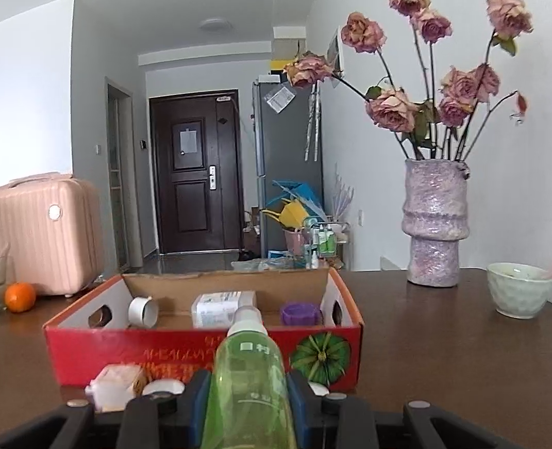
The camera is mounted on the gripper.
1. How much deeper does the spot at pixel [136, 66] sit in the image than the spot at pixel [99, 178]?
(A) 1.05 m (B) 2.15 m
A
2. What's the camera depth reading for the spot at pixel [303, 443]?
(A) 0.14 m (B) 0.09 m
B
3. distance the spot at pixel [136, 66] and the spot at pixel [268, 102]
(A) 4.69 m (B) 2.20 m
B
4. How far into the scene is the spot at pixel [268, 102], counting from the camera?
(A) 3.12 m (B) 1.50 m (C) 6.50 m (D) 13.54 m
A
